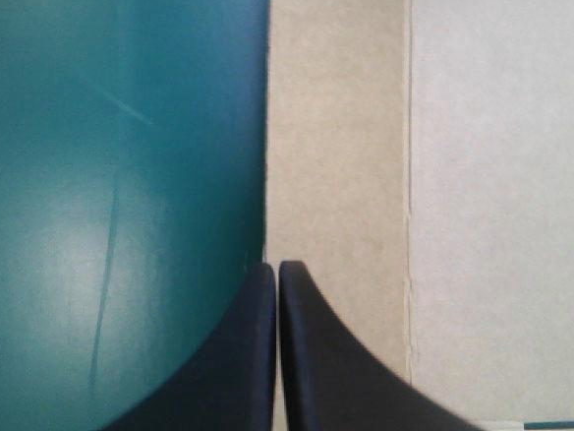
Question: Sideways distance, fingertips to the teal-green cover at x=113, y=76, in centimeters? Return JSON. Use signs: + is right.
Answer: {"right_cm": -8.4}

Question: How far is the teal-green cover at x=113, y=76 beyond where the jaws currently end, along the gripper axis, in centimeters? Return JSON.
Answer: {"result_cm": 15.9}

